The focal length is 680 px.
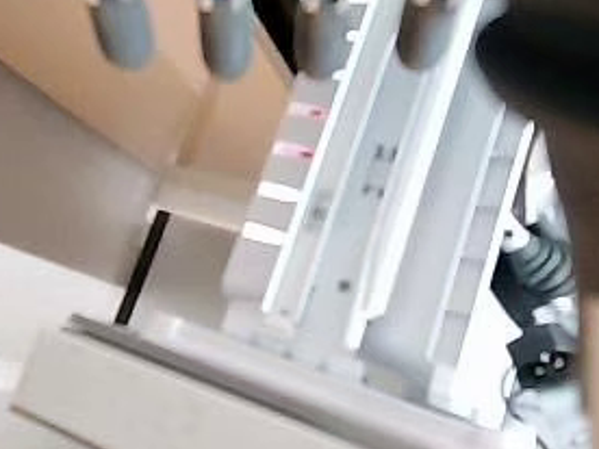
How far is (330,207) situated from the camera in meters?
0.344

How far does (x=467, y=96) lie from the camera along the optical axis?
1.167 ft

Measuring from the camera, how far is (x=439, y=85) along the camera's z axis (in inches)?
14.01

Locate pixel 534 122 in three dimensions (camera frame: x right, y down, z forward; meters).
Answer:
(0.023, -0.010, 0.068)

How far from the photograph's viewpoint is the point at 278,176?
37.4 centimetres

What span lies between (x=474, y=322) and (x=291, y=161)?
13.6 centimetres

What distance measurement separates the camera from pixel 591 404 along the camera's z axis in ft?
0.297

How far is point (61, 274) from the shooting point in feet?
3.988

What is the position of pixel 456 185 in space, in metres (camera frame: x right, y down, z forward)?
(0.075, -0.018, 0.331)

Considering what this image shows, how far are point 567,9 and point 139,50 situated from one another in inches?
4.69

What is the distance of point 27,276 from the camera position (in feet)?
3.750

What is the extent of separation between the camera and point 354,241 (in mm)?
332

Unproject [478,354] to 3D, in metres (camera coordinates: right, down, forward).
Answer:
(0.077, 0.057, 0.295)

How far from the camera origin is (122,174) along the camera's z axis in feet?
4.304
